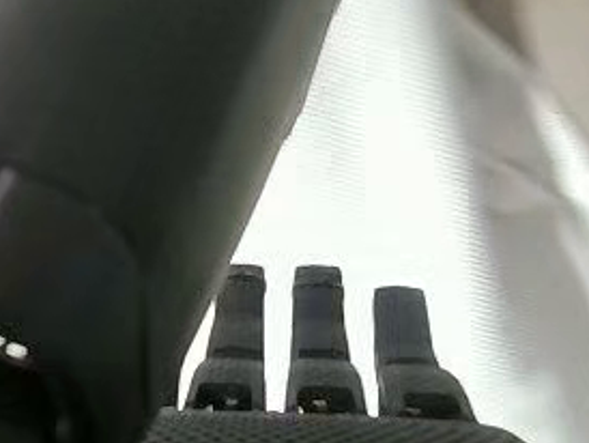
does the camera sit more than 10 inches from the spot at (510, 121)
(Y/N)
Y
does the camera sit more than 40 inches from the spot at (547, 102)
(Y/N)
N
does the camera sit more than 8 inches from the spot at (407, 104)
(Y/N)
Y
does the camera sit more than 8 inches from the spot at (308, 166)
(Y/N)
Y
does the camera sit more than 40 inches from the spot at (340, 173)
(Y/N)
N
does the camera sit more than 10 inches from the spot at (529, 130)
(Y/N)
Y
